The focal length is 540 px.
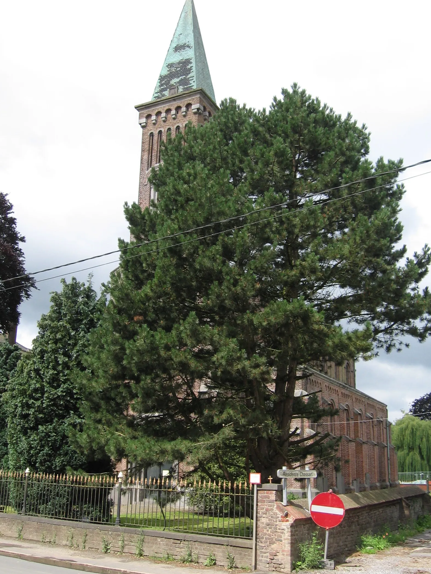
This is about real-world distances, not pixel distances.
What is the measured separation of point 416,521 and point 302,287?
45.8ft

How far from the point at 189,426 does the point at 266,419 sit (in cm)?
205

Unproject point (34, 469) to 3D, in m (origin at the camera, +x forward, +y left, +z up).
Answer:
(16.62, 5.52, -5.58)

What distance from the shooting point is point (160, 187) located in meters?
15.7

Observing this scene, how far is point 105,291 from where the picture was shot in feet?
50.1

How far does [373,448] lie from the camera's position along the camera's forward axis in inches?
1492

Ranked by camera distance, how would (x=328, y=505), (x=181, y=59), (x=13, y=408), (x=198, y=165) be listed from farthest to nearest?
1. (x=181, y=59)
2. (x=13, y=408)
3. (x=198, y=165)
4. (x=328, y=505)

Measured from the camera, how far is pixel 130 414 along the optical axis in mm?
14732

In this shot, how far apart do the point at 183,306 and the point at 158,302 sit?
69 centimetres

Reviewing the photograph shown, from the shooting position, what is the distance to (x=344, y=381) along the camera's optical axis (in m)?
40.1

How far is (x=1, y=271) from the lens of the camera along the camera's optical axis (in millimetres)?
29692

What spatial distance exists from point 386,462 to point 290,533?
105ft

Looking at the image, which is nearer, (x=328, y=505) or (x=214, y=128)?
(x=328, y=505)

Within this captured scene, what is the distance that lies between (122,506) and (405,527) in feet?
32.9

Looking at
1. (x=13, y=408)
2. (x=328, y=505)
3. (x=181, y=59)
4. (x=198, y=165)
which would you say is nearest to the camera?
(x=328, y=505)

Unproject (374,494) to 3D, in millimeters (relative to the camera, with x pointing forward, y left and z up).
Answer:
(17275, -5035, -6578)

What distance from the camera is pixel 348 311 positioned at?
45.5 feet

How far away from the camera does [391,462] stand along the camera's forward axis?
42.2m

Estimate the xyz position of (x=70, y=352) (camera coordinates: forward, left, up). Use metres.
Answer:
(17.42, 4.65, -2.11)

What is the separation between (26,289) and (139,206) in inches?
731

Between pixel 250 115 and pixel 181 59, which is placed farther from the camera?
pixel 181 59

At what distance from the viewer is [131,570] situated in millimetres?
11475
